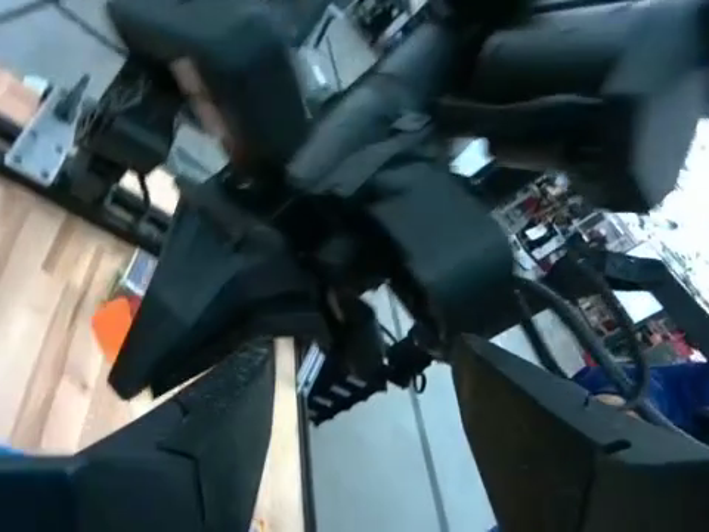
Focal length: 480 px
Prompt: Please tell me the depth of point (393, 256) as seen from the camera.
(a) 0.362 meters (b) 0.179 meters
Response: b

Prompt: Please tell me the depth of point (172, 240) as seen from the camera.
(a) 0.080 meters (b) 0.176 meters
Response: b

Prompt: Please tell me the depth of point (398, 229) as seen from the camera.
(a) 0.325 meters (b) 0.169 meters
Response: b

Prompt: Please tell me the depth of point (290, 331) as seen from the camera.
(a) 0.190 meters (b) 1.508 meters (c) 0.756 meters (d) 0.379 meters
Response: a

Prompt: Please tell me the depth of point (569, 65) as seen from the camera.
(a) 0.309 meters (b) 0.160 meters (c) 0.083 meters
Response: b

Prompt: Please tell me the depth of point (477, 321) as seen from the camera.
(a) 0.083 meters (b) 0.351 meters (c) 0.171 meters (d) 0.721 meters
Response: c

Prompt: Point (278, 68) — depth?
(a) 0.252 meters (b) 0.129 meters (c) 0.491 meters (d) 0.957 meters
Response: b

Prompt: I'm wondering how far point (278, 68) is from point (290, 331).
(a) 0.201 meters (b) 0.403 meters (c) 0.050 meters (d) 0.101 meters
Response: d

